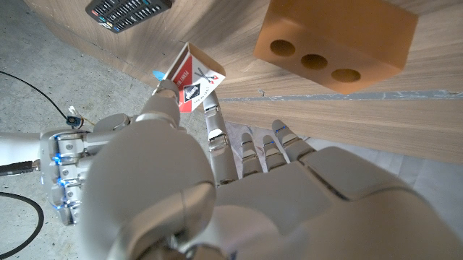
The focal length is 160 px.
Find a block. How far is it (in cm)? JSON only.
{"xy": [338, 40], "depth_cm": 10.8}
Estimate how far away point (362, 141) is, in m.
0.375
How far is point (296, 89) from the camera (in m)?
0.267
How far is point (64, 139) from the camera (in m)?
0.144
